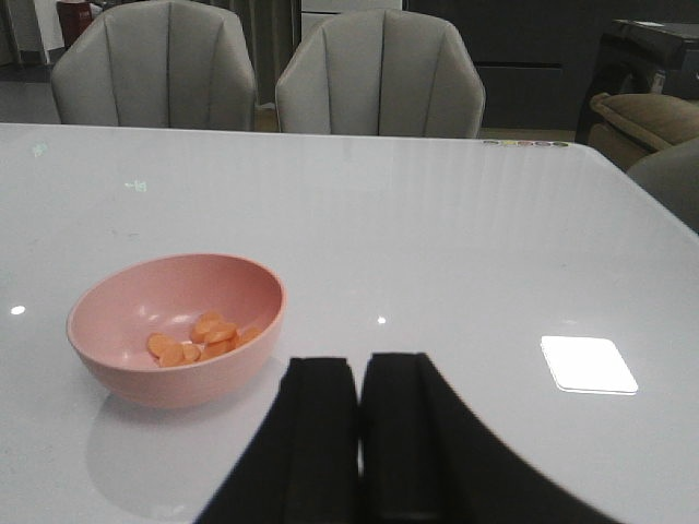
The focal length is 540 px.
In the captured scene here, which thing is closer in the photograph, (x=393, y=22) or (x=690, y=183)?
(x=690, y=183)

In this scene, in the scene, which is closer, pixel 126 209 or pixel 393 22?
pixel 126 209

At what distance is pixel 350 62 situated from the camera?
1.276m

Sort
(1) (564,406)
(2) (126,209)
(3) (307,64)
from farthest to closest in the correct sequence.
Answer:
(3) (307,64) > (2) (126,209) > (1) (564,406)

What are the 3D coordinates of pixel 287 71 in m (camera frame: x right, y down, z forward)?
(-0.133, -0.404, 1.224)

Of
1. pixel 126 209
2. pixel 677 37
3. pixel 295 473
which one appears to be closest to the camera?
pixel 295 473

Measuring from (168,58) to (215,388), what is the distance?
121.8cm

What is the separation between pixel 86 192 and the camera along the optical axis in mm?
661

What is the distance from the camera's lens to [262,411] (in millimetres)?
348

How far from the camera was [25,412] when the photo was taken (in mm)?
343

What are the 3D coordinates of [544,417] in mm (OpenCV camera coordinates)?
(128, 108, 349)

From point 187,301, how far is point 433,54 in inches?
40.12

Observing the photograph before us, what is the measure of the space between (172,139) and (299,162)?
0.761ft

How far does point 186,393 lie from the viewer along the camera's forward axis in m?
0.312

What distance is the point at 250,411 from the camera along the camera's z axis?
34.7 centimetres

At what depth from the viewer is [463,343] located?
414 millimetres

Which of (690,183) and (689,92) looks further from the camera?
(689,92)

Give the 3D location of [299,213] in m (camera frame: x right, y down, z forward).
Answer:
(-0.054, -0.042, 0.622)

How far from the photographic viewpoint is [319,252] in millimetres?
538

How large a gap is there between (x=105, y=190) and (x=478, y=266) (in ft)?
1.510

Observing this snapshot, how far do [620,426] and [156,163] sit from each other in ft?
2.122

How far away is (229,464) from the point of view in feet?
1.022
